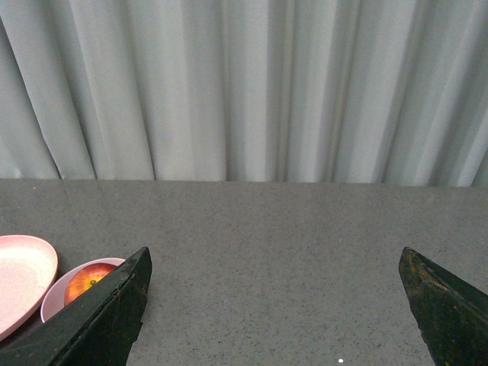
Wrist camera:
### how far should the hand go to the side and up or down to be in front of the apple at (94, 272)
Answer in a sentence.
Lining up the fingers on the apple at (94, 272) means moving them 20.3 cm left and 22.2 cm down.

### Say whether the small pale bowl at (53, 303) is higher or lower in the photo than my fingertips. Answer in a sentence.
The small pale bowl at (53, 303) is lower in the photo.

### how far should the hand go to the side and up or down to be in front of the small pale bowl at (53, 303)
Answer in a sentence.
Lining up the fingers on the small pale bowl at (53, 303) means moving them 25.4 cm left and 25.5 cm down.

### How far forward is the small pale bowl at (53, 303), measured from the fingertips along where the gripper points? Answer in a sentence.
Ignoring sideways offset, the small pale bowl at (53, 303) is ahead of the fingertips along the tool axis by 18.4 cm.

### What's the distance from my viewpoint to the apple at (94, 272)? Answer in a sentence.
From where the picture was taken, the apple at (94, 272) is about 39.1 cm away.

